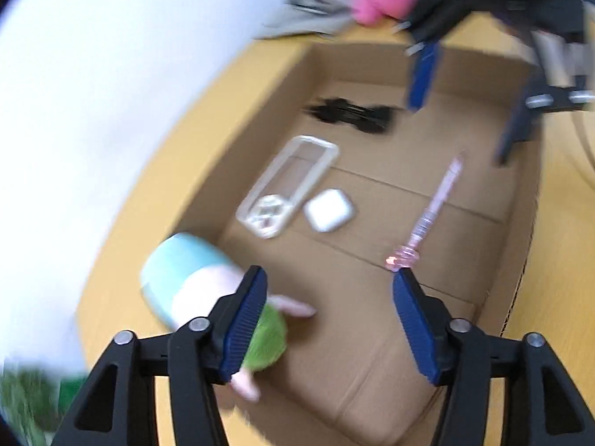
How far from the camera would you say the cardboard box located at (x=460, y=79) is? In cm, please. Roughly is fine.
31 centimetres
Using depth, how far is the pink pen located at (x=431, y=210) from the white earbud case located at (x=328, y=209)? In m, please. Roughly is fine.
0.11 metres
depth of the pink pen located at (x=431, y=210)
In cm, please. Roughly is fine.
27 centimetres
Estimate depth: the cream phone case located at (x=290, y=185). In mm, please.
357 millimetres
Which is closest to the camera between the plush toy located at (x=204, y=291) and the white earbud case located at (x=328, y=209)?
the plush toy
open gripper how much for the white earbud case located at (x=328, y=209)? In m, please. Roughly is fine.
0.05 metres
